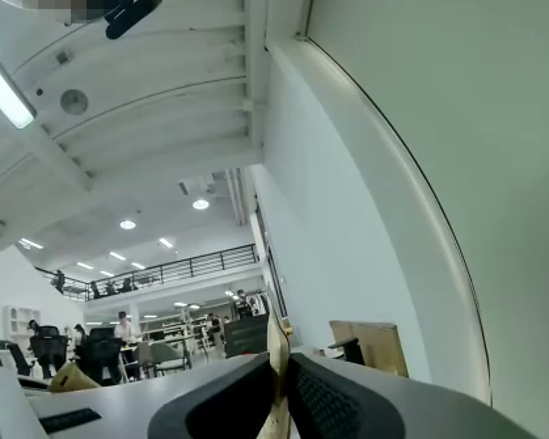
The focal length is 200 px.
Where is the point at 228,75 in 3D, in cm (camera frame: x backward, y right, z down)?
(-152.7, -38.8, -122.3)

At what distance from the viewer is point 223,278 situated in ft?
20.065

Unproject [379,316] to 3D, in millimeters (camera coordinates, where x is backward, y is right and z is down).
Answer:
(-545, 345, 308)

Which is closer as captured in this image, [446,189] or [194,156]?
[446,189]

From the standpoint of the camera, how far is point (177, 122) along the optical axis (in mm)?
1763

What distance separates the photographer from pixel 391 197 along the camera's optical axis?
0.537 m

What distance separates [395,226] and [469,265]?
0.257m

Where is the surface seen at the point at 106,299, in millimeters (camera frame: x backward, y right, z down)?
(-5394, -5909, 2511)

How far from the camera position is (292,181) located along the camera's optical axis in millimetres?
1341

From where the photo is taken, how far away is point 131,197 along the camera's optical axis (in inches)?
212.33

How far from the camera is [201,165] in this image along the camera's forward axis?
2021 millimetres

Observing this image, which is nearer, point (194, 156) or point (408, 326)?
point (408, 326)

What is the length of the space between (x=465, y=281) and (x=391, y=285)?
0.240 metres

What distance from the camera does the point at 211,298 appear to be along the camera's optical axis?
20.161ft

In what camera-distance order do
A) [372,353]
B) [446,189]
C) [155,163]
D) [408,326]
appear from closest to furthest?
[408,326] < [446,189] < [372,353] < [155,163]

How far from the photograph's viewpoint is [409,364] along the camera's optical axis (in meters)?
0.379

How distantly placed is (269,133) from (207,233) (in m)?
5.463

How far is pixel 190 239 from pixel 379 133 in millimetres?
6645

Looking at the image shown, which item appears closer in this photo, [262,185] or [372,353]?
[372,353]

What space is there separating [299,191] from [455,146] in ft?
2.895

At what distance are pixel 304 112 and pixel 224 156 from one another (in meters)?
1.323

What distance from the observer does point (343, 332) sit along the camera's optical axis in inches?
31.88

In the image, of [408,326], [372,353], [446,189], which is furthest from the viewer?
[372,353]
